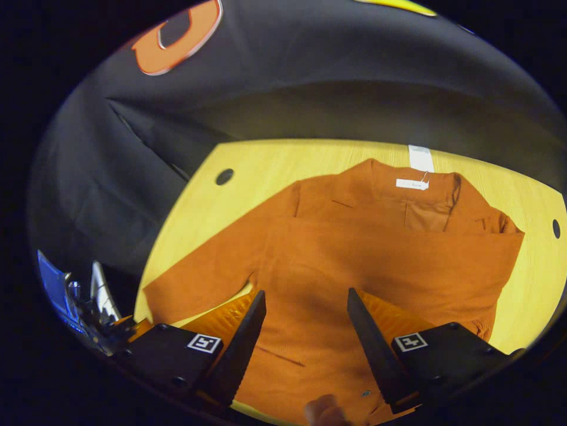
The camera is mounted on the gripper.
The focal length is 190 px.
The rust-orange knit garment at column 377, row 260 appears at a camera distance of 8.6 in.
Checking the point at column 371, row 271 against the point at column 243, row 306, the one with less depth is the point at column 243, row 306.
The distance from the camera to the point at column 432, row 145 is 10.7 in.
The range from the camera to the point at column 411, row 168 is 11.1 in.
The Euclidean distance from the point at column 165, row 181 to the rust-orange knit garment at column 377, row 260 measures 31.6 in.
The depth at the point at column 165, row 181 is 26.6 in.
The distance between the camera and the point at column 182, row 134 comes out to 20.2 in.
